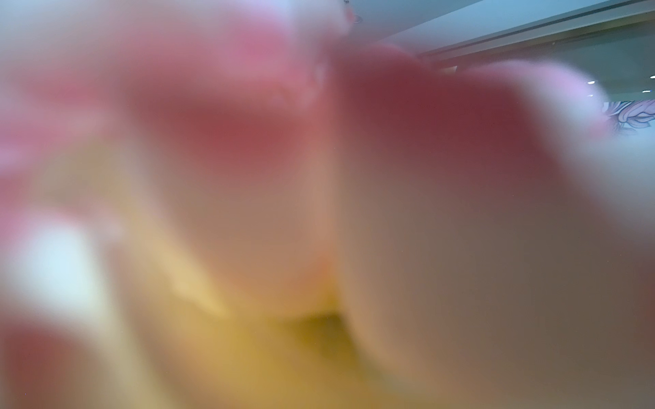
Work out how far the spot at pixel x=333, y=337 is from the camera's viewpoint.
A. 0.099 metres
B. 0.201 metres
A.
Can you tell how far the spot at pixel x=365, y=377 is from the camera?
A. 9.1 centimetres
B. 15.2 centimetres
A.
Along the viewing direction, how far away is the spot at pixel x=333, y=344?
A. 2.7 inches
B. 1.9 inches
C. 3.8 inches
C.
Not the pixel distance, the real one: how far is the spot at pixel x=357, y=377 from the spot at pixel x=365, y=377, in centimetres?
0.3 centimetres
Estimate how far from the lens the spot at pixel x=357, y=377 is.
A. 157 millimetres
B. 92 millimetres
B.
